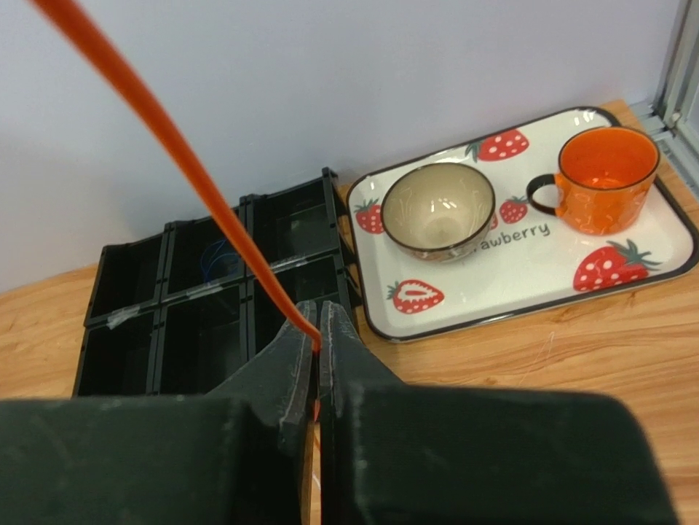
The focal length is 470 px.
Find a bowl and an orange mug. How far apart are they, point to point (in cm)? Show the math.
Bowl: at (437, 208), depth ≈ 58.8 cm
Orange mug: at (606, 170), depth ≈ 51.3 cm
Offset in the image plane ≈ 17.1 cm
Depth offset = 58.8 - 51.3 = 7.5 cm
Total distance = √(offset in the image plane² + depth offset²) = √(17.1² + 7.5²) = 18.7 cm
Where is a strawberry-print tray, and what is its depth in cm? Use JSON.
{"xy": [535, 263], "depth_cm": 53.1}
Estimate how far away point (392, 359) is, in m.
0.535
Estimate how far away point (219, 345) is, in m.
0.628
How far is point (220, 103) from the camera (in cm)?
58.0
